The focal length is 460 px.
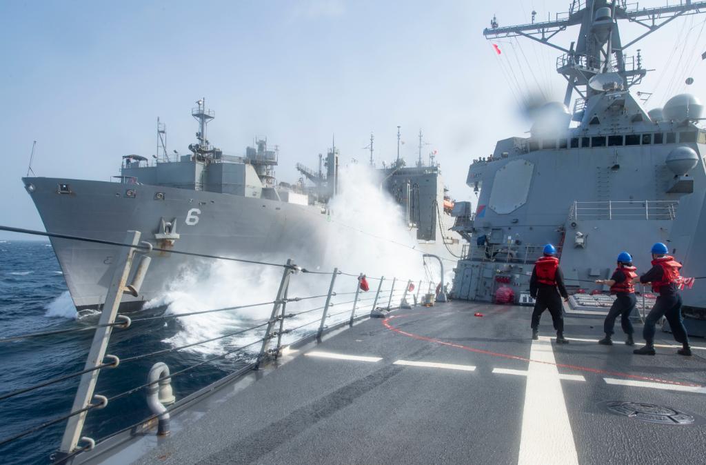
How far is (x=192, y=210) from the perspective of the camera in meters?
17.5

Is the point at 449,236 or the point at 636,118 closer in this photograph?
the point at 636,118

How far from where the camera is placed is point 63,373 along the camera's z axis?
31.3 feet

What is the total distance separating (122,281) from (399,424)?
1.98 meters

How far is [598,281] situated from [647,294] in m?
5.87

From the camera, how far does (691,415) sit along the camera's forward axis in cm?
335

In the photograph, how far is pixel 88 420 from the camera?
663 centimetres

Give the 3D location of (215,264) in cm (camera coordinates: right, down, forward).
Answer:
(-570, 133, 1919)

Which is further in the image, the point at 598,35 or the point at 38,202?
the point at 598,35

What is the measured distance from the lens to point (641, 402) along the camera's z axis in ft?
12.0

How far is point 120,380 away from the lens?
843cm

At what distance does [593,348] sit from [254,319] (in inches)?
494

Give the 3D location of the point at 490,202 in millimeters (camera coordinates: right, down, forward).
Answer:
(4599, -1003, 15492)

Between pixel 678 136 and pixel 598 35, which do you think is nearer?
pixel 678 136

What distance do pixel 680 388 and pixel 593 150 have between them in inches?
463

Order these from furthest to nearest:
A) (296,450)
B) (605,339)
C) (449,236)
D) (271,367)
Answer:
(449,236) → (605,339) → (271,367) → (296,450)

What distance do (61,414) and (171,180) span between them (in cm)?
1673

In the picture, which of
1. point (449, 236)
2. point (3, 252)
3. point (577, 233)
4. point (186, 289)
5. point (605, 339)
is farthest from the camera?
point (3, 252)

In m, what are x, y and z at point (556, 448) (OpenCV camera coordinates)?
(1.21, 1.28, 2.75)

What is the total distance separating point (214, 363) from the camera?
31.9 feet

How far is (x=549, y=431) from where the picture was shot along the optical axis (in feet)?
9.87

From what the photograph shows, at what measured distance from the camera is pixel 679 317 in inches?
212

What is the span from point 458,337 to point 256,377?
10.8 feet
